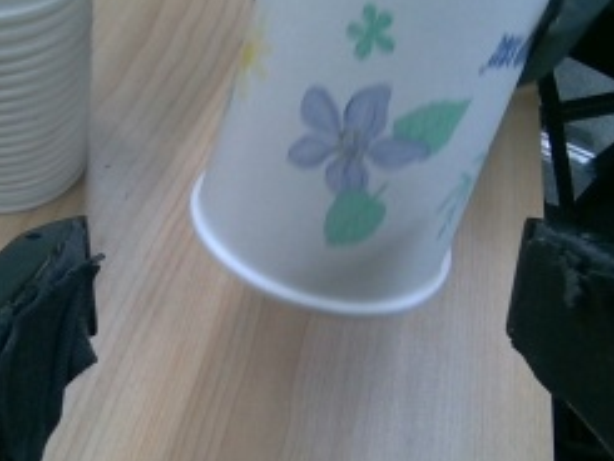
Checking: how far is the floral paper cup at pixel (357, 129) from my camera right now?
10.5 cm
Verify: pixel (434, 61) has smaller depth from the camera than pixel (124, 301).
yes
Find the distance between pixel (369, 154) and the camera.
10.8 cm
Could you estimate how far pixel (41, 377) is from the camera?
7.8 cm
The floral paper cup at pixel (357, 129) to pixel (124, 301), how far?
13.7 cm
Is pixel (407, 174) farther from the camera than pixel (484, 234), or is it the other way around?
pixel (484, 234)
Pixel (231, 179) is how far from the camera?
12.1 cm
Between pixel (407, 174) and pixel (41, 377), how far is it?
7.6 cm
